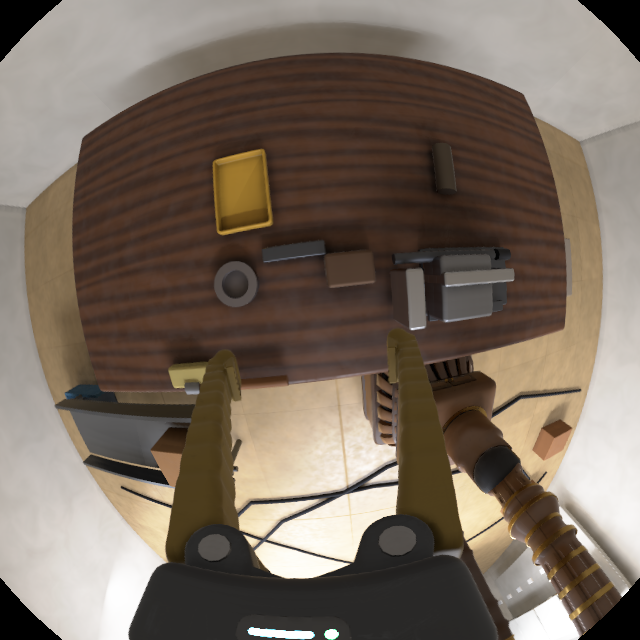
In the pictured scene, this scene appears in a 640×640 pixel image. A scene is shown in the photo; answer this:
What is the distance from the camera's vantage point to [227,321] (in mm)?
527

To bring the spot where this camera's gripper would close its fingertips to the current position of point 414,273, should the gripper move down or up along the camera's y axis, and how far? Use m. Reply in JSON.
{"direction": "up", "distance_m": 0.118}

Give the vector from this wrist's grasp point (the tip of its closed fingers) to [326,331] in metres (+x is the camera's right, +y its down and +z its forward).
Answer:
(0.022, -0.012, 0.307)

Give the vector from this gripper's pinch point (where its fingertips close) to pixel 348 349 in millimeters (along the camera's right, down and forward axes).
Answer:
(71, 28, 316)

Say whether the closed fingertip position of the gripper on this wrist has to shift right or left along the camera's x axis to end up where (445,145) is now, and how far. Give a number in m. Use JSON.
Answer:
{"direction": "right", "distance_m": 0.295}

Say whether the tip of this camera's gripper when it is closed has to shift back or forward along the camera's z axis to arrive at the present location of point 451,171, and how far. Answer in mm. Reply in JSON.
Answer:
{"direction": "forward", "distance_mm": 199}

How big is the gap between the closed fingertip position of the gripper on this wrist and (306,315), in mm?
304

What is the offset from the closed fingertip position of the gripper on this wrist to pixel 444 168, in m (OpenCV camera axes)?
(0.285, -0.375, 0.201)

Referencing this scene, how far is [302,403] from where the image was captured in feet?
4.723

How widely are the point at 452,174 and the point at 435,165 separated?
0.045m

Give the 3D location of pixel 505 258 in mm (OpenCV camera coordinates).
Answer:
(422, -140, 441)

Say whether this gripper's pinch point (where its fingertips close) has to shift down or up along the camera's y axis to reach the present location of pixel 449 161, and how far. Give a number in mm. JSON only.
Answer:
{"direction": "up", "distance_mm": 395}

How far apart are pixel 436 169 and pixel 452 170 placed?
3.8 cm

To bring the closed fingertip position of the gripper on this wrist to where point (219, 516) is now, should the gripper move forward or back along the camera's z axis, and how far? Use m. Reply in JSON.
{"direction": "back", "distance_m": 0.175}

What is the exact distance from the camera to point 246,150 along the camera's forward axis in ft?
1.492

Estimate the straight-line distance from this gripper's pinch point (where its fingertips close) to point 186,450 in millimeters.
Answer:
154

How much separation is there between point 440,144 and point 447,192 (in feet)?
0.391

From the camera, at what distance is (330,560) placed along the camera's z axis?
6.127ft

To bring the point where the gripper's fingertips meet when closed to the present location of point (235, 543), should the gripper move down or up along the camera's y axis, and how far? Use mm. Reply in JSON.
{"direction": "down", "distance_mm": 19}

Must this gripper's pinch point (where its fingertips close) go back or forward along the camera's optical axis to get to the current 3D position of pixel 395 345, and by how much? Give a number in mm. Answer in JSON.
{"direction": "back", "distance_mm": 39}
